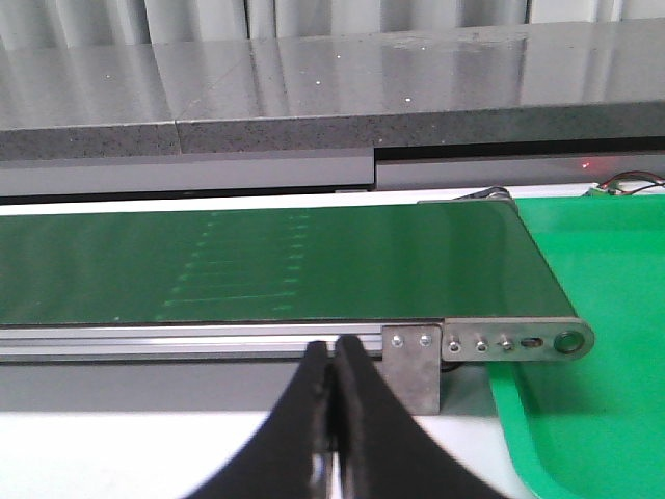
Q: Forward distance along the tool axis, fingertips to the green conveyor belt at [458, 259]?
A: 217mm
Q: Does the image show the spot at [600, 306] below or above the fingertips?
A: above
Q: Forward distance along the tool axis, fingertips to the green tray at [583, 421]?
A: 150mm
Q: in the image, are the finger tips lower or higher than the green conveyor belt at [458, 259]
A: lower
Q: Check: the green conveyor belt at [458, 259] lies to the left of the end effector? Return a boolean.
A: false
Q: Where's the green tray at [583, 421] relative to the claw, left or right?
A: right
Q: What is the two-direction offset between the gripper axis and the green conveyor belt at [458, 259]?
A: 82mm right, 62mm down
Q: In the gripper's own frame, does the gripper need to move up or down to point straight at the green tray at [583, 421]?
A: down
